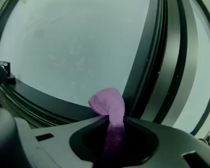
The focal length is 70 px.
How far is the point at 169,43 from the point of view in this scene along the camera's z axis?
0.200 feet

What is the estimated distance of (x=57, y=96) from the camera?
0.548ft

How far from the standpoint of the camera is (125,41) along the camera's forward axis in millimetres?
136

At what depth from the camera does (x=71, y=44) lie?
0.457 feet

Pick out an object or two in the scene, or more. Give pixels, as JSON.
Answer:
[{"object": "purple cloth", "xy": [109, 107]}, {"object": "dark upright frame post", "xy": [162, 50]}]

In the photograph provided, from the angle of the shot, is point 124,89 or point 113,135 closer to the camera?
point 113,135

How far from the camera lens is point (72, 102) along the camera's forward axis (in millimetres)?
170

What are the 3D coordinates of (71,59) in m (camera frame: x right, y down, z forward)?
(-0.078, -0.057, 0.147)

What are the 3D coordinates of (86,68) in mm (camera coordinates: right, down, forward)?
(-43, -37, 152)

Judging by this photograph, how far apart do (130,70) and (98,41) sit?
103 mm

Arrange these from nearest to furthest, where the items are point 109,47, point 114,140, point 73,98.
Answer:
point 114,140 → point 109,47 → point 73,98

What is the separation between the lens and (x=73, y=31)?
5.18 inches

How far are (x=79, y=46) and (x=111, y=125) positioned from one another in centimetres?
17.2

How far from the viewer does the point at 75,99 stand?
0.17m

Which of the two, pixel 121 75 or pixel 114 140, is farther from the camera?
pixel 121 75

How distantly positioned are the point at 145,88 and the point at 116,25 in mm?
157

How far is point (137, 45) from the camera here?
5.42 inches

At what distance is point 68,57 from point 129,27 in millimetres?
165
